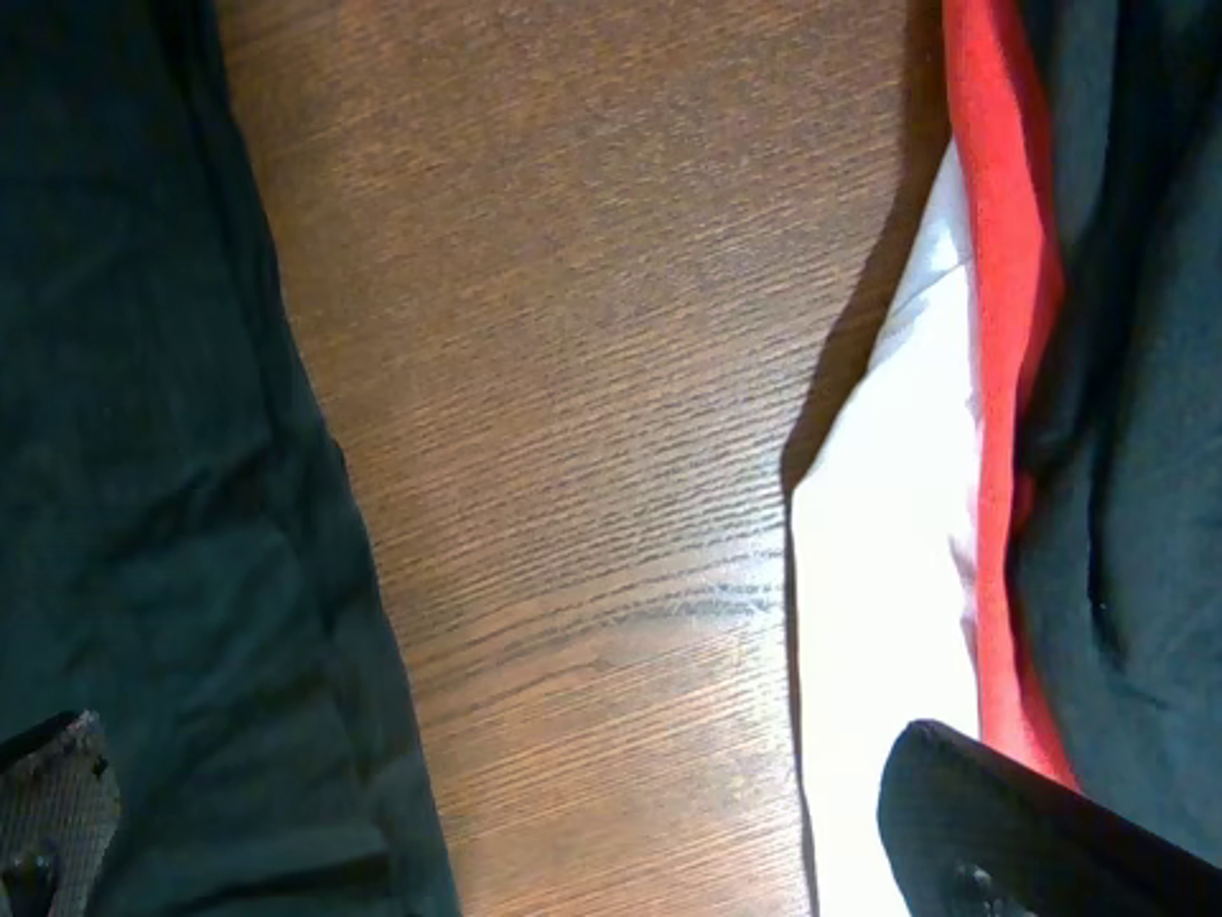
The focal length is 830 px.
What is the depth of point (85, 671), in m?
0.221
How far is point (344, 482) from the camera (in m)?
0.209
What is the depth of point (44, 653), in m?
0.219
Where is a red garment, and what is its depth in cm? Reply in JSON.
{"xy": [994, 90], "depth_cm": 17.4}
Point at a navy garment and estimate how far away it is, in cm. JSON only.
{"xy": [26, 523], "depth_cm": 20.8}
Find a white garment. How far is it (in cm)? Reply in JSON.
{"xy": [887, 492], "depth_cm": 21.2}
